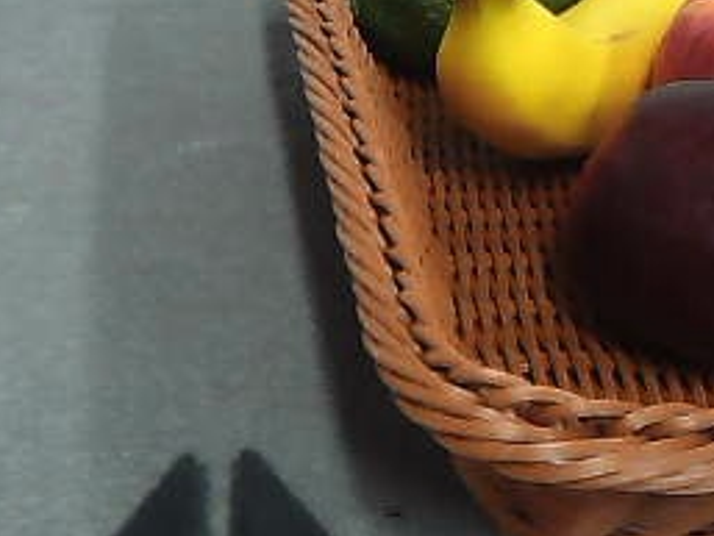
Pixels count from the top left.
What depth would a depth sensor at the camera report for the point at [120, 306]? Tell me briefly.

Roughly 33.4 centimeters from the viewpoint.

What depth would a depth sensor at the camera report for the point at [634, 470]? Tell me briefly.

Roughly 21.8 centimeters from the viewpoint.

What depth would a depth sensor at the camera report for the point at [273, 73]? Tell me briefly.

Roughly 44.8 centimeters from the viewpoint.

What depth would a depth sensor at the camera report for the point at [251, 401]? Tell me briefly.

Roughly 30.8 centimeters from the viewpoint.

